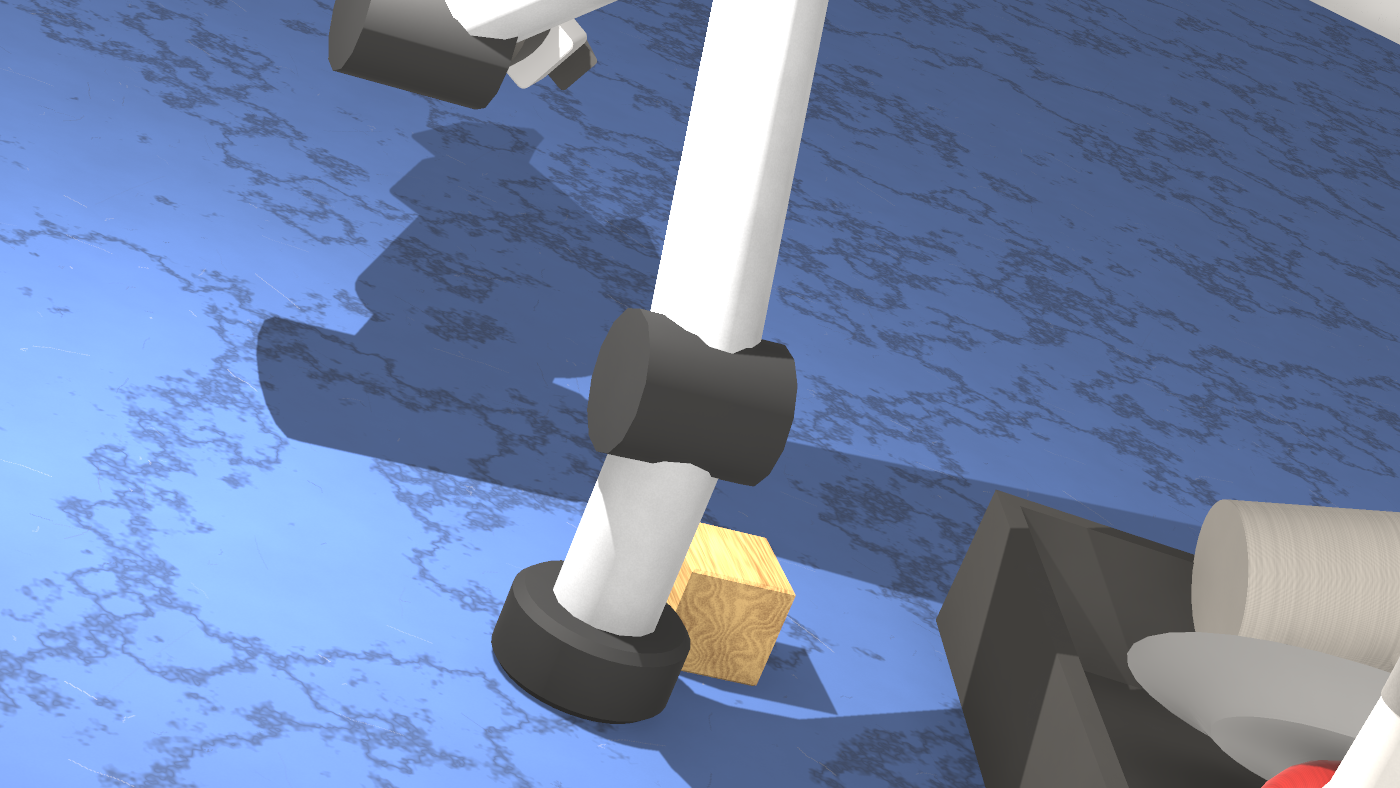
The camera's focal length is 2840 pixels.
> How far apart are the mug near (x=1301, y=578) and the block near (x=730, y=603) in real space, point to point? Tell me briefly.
Roughly 0.28 metres in a straight line.
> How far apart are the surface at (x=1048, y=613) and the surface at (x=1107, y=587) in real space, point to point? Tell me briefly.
Roughly 0.14 metres in a straight line.
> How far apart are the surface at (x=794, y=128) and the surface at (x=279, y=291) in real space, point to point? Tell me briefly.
Roughly 0.40 metres in a straight line.
